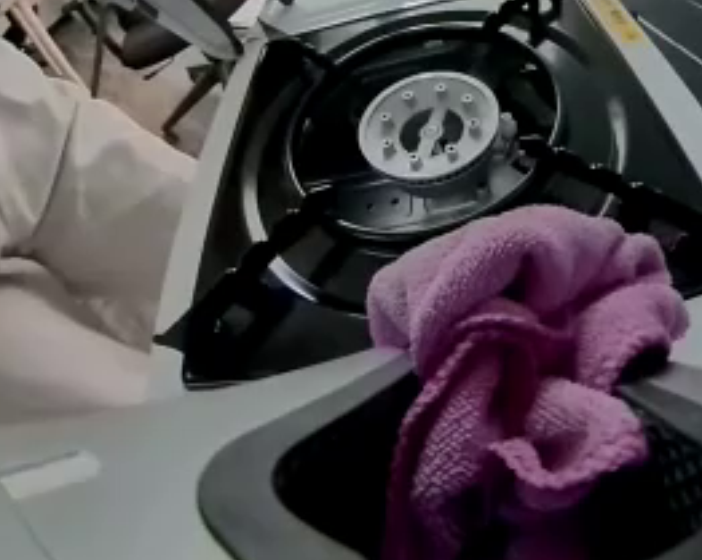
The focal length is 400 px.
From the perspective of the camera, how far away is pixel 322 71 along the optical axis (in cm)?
21.1

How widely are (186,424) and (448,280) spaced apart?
0.060 m

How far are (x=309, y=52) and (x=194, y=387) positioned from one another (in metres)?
0.173

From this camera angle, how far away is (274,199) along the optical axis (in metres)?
0.194

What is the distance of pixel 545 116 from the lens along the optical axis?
150mm

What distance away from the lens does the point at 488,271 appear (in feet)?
0.295

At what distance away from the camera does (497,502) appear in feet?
0.272

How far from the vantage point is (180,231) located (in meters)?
0.209

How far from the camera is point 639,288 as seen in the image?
0.087m

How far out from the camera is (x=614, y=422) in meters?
0.068

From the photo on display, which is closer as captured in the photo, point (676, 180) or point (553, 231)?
point (553, 231)

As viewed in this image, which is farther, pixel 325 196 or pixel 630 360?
pixel 325 196

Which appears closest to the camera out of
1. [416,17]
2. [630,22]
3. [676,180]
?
[676,180]

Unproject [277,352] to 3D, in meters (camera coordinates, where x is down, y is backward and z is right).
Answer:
(0.026, -0.159, -0.027)

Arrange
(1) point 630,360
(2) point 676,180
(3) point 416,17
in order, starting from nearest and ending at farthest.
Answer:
(1) point 630,360 < (2) point 676,180 < (3) point 416,17

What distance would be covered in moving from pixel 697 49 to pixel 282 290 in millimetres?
347

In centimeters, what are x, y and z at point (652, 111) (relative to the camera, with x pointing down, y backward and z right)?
(-6.8, -13.0, 12.7)

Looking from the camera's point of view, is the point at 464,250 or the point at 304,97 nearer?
the point at 464,250

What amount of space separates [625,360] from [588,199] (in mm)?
74

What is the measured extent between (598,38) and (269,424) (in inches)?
8.55

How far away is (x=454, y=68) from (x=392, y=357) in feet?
0.512

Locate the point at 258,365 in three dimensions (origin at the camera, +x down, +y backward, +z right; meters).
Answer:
(0.032, -0.161, -0.034)

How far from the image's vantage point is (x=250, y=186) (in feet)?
0.666
